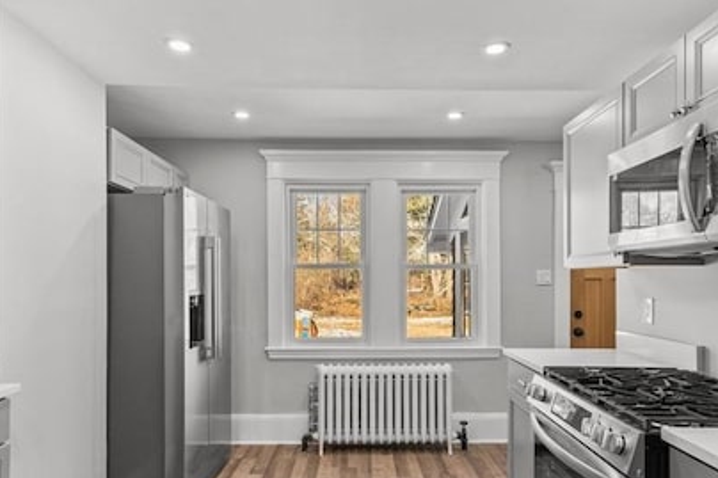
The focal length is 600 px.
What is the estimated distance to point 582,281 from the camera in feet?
15.8

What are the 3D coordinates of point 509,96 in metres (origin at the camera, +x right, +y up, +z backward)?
(0.93, 0.87, -3.79)

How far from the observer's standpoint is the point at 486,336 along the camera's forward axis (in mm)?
4805

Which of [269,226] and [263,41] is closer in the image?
[263,41]

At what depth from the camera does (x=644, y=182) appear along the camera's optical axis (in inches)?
86.5

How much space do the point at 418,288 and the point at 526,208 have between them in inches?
43.0

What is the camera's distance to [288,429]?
4.71 m

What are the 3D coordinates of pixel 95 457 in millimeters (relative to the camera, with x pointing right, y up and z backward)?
(-1368, -1136, -3078)

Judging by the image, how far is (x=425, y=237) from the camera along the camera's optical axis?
16.2 ft

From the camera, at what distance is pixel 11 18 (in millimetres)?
2420

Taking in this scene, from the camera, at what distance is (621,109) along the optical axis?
2552 mm

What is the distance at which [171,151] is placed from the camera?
4.86 m

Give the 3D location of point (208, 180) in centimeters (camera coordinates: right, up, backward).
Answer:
(-119, 46, -486)

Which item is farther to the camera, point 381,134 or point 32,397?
point 381,134

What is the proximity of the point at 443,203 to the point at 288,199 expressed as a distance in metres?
1.26

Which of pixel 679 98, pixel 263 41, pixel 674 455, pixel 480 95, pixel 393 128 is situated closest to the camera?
pixel 674 455

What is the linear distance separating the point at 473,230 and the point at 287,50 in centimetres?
263

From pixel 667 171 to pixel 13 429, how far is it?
8.48 ft

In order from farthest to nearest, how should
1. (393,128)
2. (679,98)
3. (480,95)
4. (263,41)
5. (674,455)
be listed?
(393,128) → (480,95) → (263,41) → (679,98) → (674,455)

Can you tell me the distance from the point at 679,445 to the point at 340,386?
10.6 ft

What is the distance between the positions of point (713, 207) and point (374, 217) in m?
3.20

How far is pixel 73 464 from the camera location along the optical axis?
281 cm

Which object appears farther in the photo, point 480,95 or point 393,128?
point 393,128
